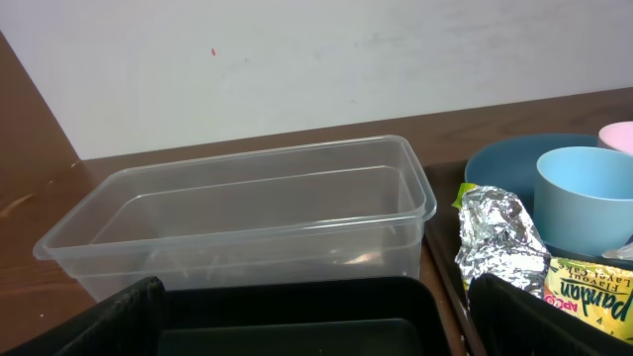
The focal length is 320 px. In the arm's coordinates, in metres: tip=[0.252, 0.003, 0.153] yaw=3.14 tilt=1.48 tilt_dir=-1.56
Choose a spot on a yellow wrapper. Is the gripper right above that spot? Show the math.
Yellow wrapper: pixel (587, 287)
Where the gripper would land: below the picture
Gap right in the picture ≈ 0.174 m
Gap up in the picture ≈ 0.086 m
Picture right, in the arm's axes = (cos(yaw), sin(yaw)) = (cos(3.14), sin(3.14)) = (-1.000, 0.002)
Picture up, in the arm's axes = (-sin(yaw), cos(yaw)) = (-0.002, -1.000)
Move = gap right × picture right + gap up × picture up = 0.174 × (-1.000, 0.002) + 0.086 × (-0.002, -1.000) = (-0.174, -0.086) m
Goal = tip + move = (0.252, 0.003) + (-0.174, -0.086) = (0.078, -0.083) m
Distance to move = √((-0.174)² + (-0.086)²) = 0.194 m
Lined up (within 0.02 m)? 0.194 ≥ 0.02, so no
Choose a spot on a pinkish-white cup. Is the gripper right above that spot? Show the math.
Pinkish-white cup: pixel (616, 133)
Where the gripper would land: below the picture
Gap right in the picture ≈ 0.257 m
Gap up in the picture ≈ 0.196 m
Picture right, in the arm's axes = (cos(yaw), sin(yaw)) = (cos(3.14), sin(3.14)) = (-1.000, 0.002)
Picture up, in the arm's axes = (-sin(yaw), cos(yaw)) = (-0.002, -1.000)
Move = gap right × picture right + gap up × picture up = 0.257 × (-1.000, 0.002) + 0.196 × (-0.002, -1.000) = (-0.257, -0.195) m
Goal = tip + move = (0.252, 0.003) + (-0.257, -0.195) = (-0.005, -0.192) m
Distance to move = √((-0.257)² + (-0.195)²) = 0.323 m
Lined up (within 0.02 m)? 0.323 ≥ 0.02, so no
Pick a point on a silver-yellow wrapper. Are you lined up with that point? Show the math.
Silver-yellow wrapper: pixel (501, 251)
Where the gripper would land: below the picture
Gap right in the picture ≈ 0.128 m
Gap up in the picture ≈ 0.116 m
Picture right, in the arm's axes = (cos(yaw), sin(yaw)) = (cos(3.14), sin(3.14)) = (-1.000, 0.002)
Picture up, in the arm's axes = (-sin(yaw), cos(yaw)) = (-0.002, -1.000)
Move = gap right × picture right + gap up × picture up = 0.128 × (-1.000, 0.002) + 0.116 × (-0.002, -1.000) = (-0.128, -0.116) m
Goal = tip + move = (0.252, 0.003) + (-0.128, -0.116) = (0.124, -0.113) m
Distance to move = √((-0.128)² + (-0.116)²) = 0.173 m
Lined up (within 0.02 m)? 0.173 ≥ 0.02, so no
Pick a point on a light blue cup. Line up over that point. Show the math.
Light blue cup: pixel (579, 198)
Where the gripper would land: below the picture
Gap right in the picture ≈ 0.176 m
Gap up in the picture ≈ 0.120 m
Picture right, in the arm's axes = (cos(yaw), sin(yaw)) = (cos(3.14), sin(3.14)) = (-1.000, 0.002)
Picture up, in the arm's axes = (-sin(yaw), cos(yaw)) = (-0.002, -1.000)
Move = gap right × picture right + gap up × picture up = 0.176 × (-1.000, 0.002) + 0.120 × (-0.002, -1.000) = (-0.176, -0.120) m
Goal = tip + move = (0.252, 0.003) + (-0.176, -0.120) = (0.076, -0.117) m
Distance to move = √((-0.176)² + (-0.120)²) = 0.213 m
Already lined up (within 0.02 m)? 0.213 ≥ 0.02, so no
